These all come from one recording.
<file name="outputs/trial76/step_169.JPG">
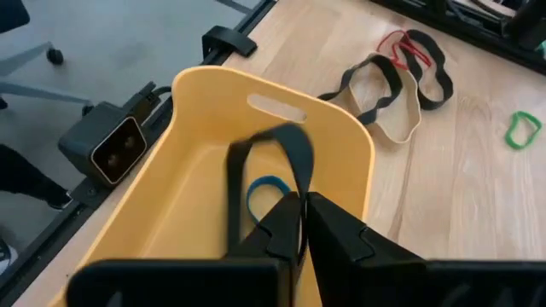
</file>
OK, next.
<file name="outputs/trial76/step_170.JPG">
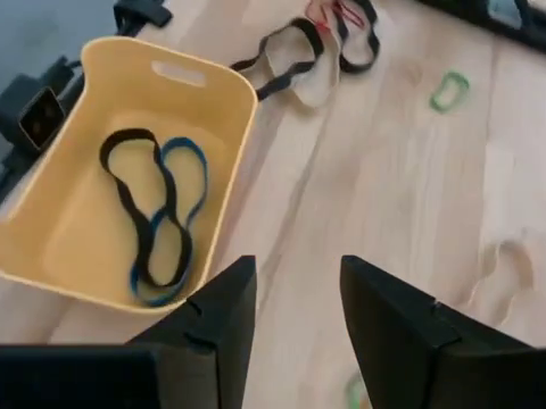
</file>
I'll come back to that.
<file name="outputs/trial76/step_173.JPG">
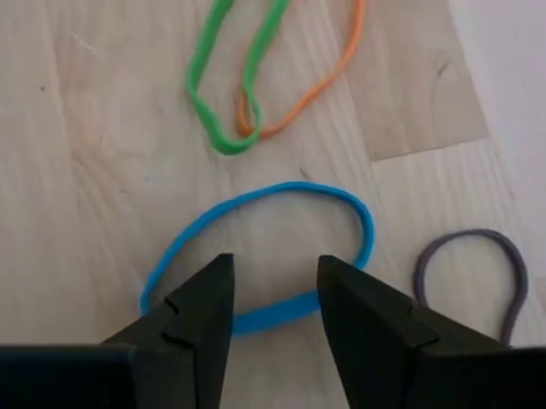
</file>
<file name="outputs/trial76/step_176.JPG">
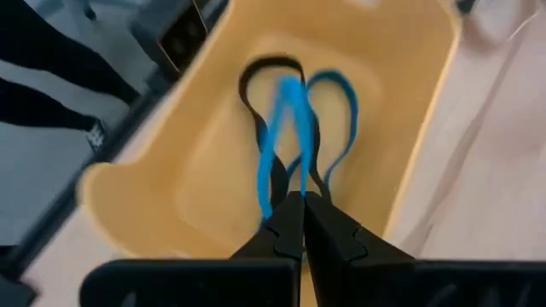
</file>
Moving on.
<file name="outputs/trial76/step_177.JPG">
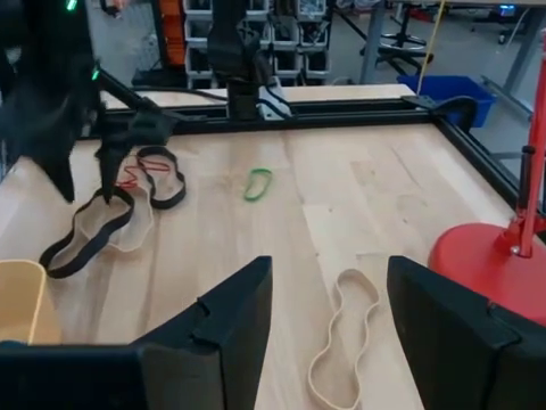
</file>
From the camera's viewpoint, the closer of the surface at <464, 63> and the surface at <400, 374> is the surface at <400, 374>.
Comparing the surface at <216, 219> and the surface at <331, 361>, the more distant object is the surface at <216, 219>.
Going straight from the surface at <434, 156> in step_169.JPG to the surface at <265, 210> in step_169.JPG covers 20 cm.
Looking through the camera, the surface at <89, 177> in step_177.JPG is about 54 cm away.
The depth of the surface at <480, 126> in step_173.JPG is 13 cm.
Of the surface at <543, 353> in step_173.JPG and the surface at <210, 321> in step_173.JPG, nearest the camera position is the surface at <543, 353> in step_173.JPG.
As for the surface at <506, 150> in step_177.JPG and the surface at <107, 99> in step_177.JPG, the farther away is the surface at <506, 150> in step_177.JPG.
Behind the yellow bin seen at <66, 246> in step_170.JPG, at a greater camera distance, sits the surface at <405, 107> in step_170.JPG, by 15 cm.
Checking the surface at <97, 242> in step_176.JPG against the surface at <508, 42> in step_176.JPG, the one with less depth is the surface at <97, 242> in step_176.JPG.
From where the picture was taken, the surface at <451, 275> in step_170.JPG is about 35 cm away.
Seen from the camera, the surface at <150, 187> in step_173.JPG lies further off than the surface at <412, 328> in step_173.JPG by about 3 cm.
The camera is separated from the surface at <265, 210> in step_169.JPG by 22 cm.
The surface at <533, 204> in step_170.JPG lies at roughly 41 cm from the camera.
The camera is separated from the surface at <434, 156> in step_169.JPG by 29 cm.
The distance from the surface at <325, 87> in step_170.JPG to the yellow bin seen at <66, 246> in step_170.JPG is 31 cm.
